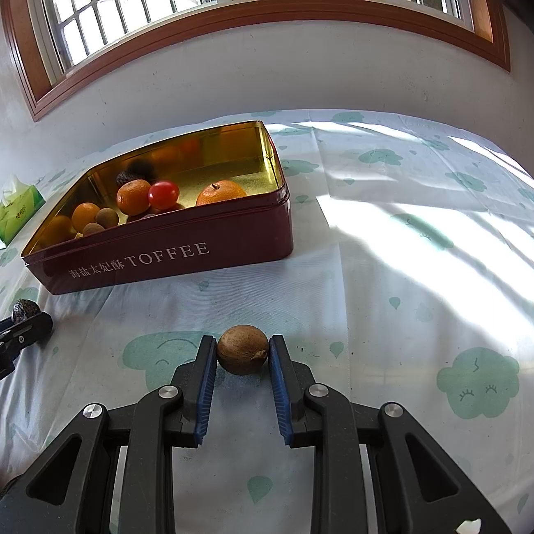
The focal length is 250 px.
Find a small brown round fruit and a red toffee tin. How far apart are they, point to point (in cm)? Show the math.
Small brown round fruit: pixel (242, 349), depth: about 10.9 cm
Red toffee tin: pixel (161, 263), depth: about 16.8 cm
Gap across the image: about 7.0 cm
Depth gap = 16.8 - 10.9 = 5.9 cm
Total distance = sqrt(gap across the image^2 + depth gap^2) = sqrt(7.0^2 + 5.9^2) = 9.2 cm
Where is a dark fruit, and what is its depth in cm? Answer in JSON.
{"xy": [24, 309], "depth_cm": 15.6}
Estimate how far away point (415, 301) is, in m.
0.126
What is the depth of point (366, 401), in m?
0.100
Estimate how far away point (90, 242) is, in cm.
15.1
